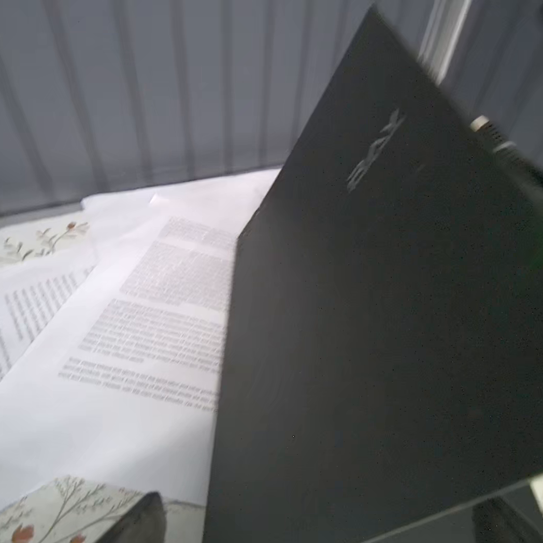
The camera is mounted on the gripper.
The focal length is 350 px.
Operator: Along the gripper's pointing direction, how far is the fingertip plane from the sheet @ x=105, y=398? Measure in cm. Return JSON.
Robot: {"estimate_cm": 15.1}
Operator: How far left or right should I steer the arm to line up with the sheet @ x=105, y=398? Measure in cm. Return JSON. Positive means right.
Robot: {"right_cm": -16.0}
